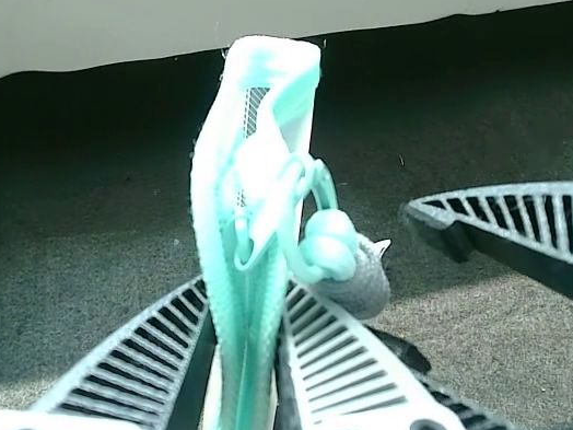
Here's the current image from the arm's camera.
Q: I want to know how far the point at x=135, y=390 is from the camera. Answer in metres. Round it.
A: approx. 0.09 m
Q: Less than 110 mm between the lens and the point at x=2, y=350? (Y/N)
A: N
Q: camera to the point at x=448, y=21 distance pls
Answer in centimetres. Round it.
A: approx. 40 cm
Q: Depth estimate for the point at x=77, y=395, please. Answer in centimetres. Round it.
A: approx. 9 cm
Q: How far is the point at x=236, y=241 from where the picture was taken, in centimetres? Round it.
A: approx. 11 cm
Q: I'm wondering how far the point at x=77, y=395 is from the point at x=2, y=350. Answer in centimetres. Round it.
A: approx. 23 cm
